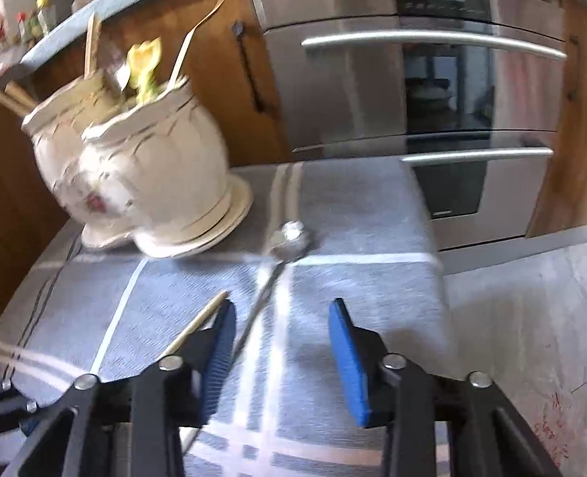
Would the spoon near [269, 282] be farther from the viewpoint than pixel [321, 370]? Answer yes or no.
yes

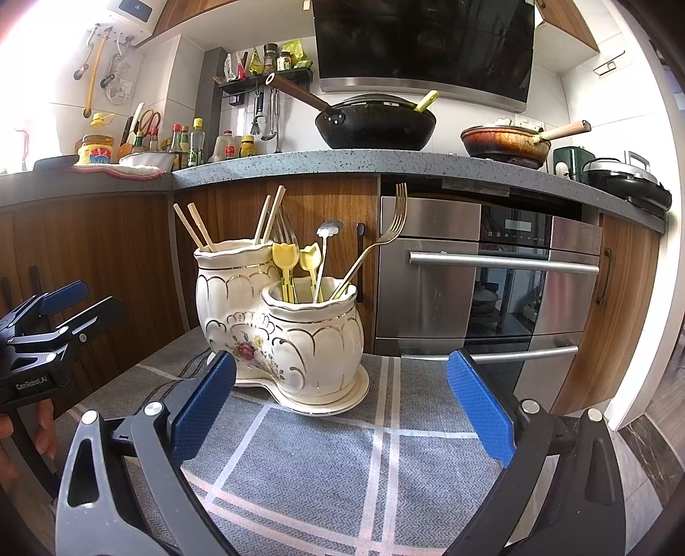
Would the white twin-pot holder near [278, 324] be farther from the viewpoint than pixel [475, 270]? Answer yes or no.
no

